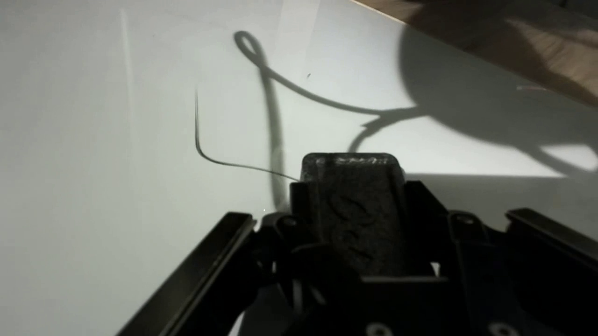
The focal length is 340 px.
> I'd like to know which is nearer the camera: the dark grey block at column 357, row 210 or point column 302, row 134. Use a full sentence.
Of the dark grey block at column 357, row 210 and point column 302, row 134, the one in front from the camera's view is the dark grey block at column 357, row 210.
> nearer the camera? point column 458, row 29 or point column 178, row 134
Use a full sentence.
Checking point column 458, row 29 against point column 178, row 134, the one with less depth is point column 178, row 134.
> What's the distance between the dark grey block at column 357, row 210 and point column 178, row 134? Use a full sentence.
As the crow flies, the dark grey block at column 357, row 210 to point column 178, row 134 is 14.3 centimetres.
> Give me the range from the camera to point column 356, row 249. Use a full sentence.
Seen from the camera, point column 356, row 249 lies at a depth of 13.8 centimetres.
